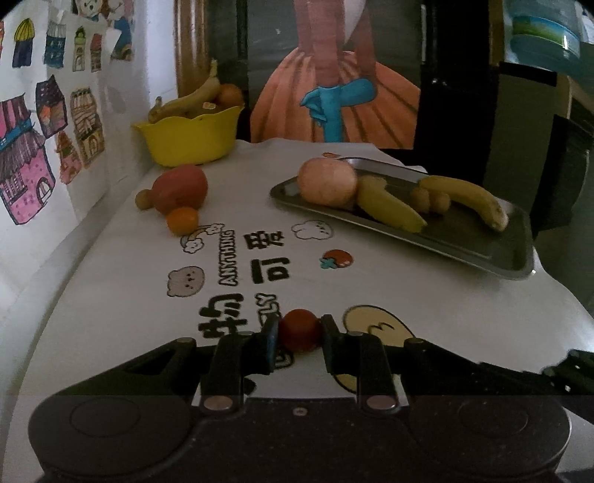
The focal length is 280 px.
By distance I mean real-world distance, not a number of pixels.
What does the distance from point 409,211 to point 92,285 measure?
0.999 ft

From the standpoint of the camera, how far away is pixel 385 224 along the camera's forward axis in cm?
26.2

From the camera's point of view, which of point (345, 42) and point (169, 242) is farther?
point (345, 42)

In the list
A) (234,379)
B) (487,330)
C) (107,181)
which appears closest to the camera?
(234,379)

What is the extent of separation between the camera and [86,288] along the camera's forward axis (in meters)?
0.197

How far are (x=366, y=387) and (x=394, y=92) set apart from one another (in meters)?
0.989

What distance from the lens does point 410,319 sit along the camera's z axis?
17.8cm

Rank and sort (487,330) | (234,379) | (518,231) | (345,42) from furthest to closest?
(345,42) → (518,231) → (487,330) → (234,379)

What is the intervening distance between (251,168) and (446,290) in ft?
1.180

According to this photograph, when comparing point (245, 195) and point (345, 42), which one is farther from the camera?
point (345, 42)

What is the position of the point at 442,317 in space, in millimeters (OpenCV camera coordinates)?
(102, 44, 177)

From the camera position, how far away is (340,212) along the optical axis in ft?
0.889

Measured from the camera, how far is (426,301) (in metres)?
0.191

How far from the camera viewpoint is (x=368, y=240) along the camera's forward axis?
261 millimetres

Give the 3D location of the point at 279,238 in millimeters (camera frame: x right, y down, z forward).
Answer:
(-19, -17, 264)

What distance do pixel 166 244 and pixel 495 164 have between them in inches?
35.76

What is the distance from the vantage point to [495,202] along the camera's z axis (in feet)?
0.859

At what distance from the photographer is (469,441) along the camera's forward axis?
0.135 feet

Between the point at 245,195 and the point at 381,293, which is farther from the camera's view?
the point at 245,195

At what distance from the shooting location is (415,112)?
84.9 centimetres

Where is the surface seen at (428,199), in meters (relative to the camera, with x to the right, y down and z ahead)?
(0.147, -0.064, 0.288)

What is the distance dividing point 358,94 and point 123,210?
0.785m

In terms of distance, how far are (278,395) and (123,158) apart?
42.6 cm
